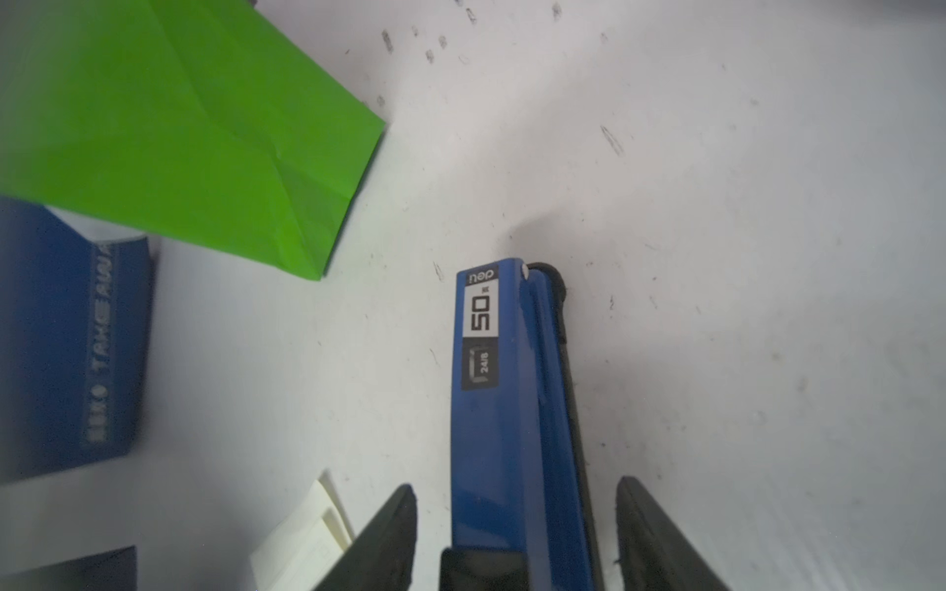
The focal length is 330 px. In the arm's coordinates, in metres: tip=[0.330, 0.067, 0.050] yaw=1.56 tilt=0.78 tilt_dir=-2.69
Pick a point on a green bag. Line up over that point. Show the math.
Green bag: pixel (179, 128)
Spot straight below the gripper: (508, 496)
Offset right in the image ≈ -0.120 m
Offset up in the image ≈ 0.119 m
Image right, in the arm's axes = (cos(yaw), sin(yaw)) = (cos(1.56), sin(1.56)) = (0.011, 1.000)
Image up, in the arm's axes = (-sin(yaw), cos(yaw)) = (-1.000, 0.011)
Move = offset right × image right + offset up × image up = -0.120 × (0.011, 1.000) + 0.119 × (-1.000, 0.011) = (-0.120, -0.119) m
New position = tip + move = (0.330, 0.067) + (-0.120, -0.119) = (0.210, -0.052) m
Distance to move = √((-0.120)² + (-0.119)²) = 0.169 m
Lined up already (within 0.02 m)? 0.169 ≥ 0.02, so no
